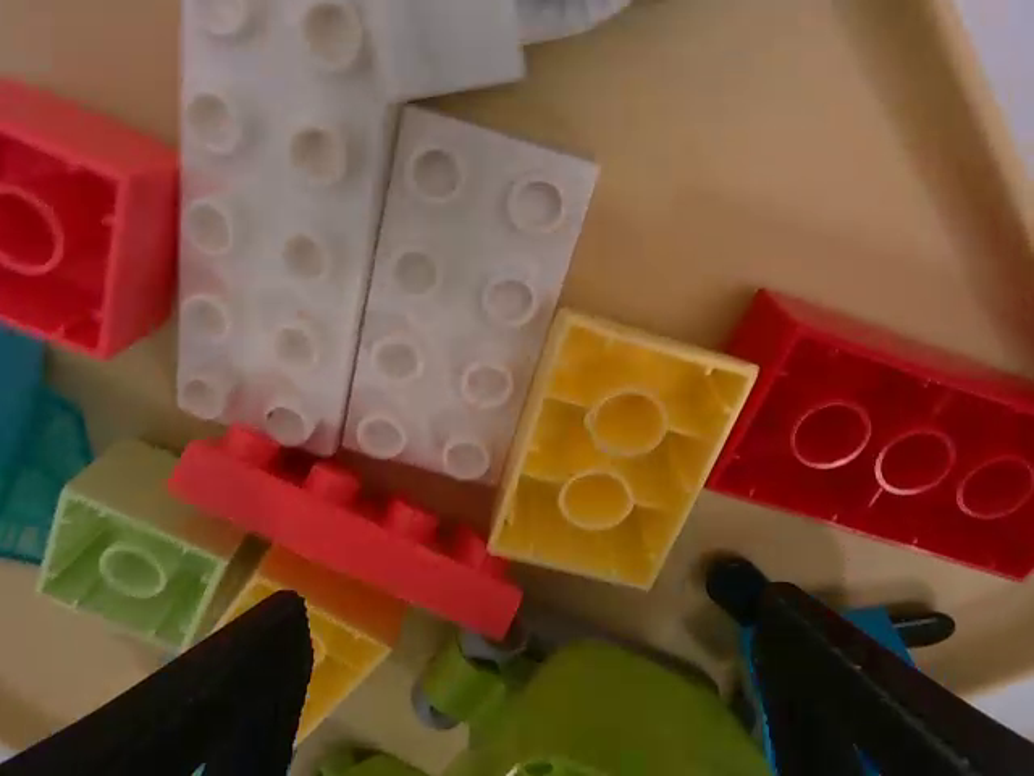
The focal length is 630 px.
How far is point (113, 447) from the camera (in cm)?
12.5
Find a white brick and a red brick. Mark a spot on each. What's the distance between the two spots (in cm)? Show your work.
White brick: at (470, 301), depth ≈ 10.7 cm
Red brick: at (899, 438), depth ≈ 10.4 cm
Offset in the image plane ≈ 7.5 cm
Depth offset = 10.7 − 10.4 = 0.3 cm
Straight-line distance = √(offset in the image plane² + depth offset²) = √(7.5² + 0.3²) = 7.5 cm
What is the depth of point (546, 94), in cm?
10.2
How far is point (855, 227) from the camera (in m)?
0.109
